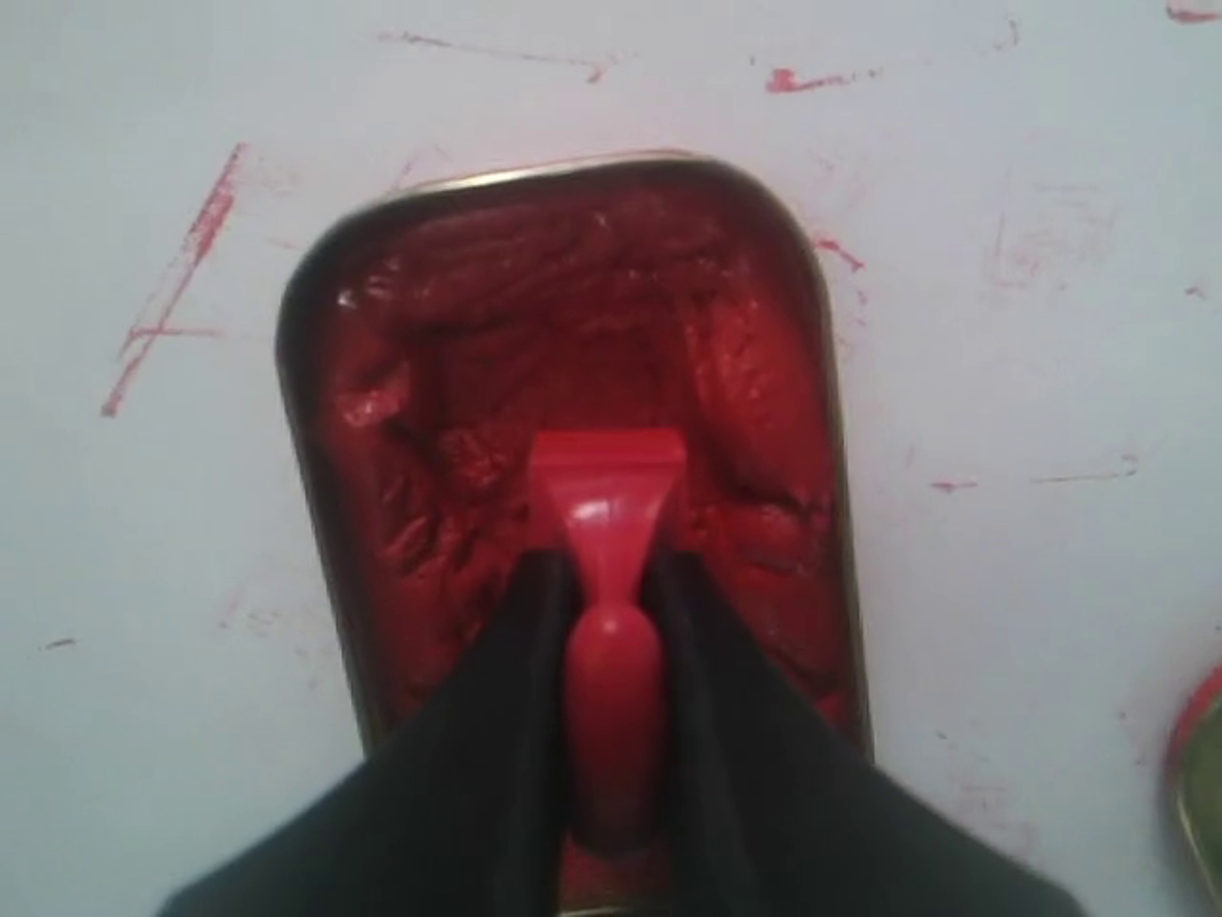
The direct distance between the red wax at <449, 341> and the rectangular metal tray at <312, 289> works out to 0.022 m.
